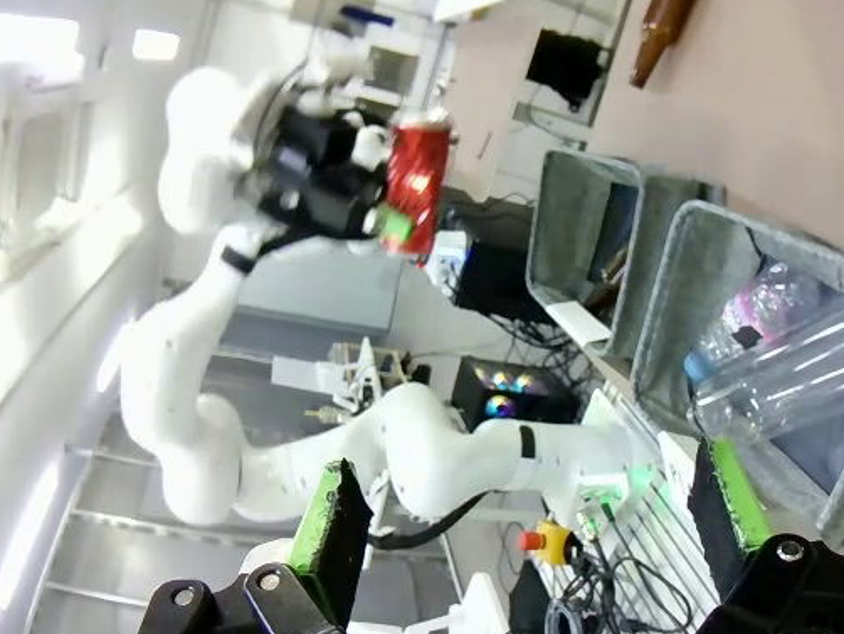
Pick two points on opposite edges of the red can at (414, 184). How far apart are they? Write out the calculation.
Real size ~ 13.1 cm
Endpoints: (405, 252), (425, 111)
Size in the image = sqrt((425 - 405)**2 + (252 - 111)**2) = 142 px
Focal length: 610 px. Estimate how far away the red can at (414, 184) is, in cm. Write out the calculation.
Depth = focal length * real size / size in the image = 610 * 13.1 / 142 = 56.3 cm
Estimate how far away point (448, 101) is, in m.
2.361
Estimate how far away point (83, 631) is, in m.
2.322
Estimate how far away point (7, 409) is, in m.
2.145
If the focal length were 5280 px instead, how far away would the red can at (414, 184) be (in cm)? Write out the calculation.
Depth = focal length * real size / size in the image = 5280 * 13.1 / 142 = 487.1 cm
